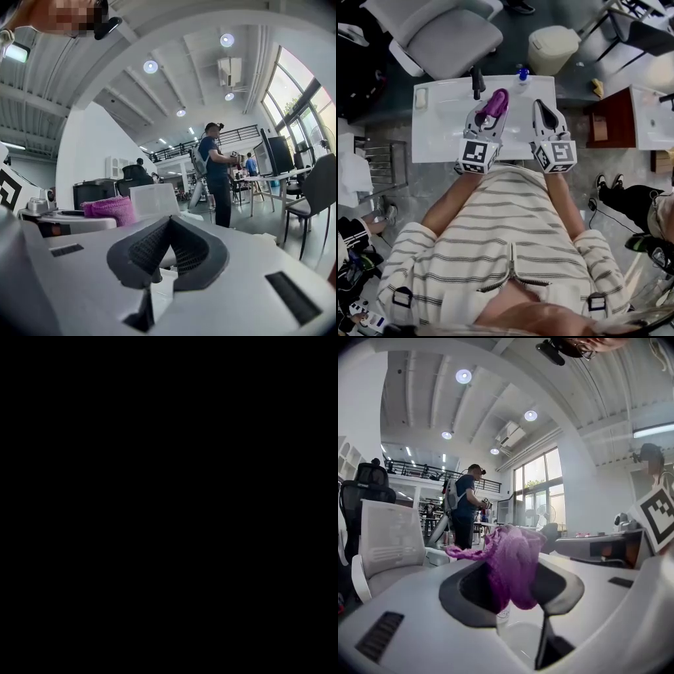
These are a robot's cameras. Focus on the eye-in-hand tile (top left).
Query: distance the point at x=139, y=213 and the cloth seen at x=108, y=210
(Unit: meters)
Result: 0.828
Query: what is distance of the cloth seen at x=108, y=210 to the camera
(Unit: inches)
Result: 4.5
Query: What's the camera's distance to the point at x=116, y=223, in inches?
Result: 4.7
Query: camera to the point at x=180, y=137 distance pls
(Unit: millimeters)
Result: 7107
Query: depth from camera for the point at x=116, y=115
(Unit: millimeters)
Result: 5253
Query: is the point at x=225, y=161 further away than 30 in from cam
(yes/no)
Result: Yes.
